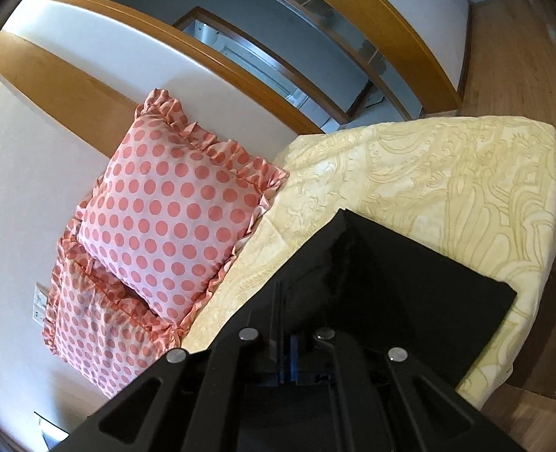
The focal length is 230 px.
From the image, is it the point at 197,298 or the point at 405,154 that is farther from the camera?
the point at 197,298

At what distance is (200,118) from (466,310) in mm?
664

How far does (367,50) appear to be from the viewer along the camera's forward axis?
104.9 cm

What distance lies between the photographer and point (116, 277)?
20.38 inches

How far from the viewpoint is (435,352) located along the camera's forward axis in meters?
0.09

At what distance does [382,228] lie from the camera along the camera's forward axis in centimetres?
17.3

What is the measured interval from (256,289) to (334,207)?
0.14 m

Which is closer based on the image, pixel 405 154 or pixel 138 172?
pixel 405 154

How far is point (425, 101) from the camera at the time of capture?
1188mm

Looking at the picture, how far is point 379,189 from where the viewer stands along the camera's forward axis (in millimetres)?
201

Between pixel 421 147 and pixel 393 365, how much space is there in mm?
194

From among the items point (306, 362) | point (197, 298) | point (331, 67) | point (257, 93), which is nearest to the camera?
point (306, 362)

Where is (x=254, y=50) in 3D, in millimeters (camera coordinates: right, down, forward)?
(-282, -1888, 1985)

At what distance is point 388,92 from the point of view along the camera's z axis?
1.14 meters

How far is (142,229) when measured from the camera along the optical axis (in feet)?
1.36

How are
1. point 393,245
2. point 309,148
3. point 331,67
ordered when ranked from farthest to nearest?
point 331,67
point 309,148
point 393,245

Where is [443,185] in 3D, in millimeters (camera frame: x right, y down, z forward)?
(127, -32, 146)

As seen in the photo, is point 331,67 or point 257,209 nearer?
point 257,209

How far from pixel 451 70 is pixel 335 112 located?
1.42m

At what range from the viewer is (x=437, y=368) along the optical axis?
0.08m

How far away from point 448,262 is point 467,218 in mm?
37

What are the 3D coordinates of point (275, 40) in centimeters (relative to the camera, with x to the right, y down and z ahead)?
(-5.8, -202.2, 195.5)
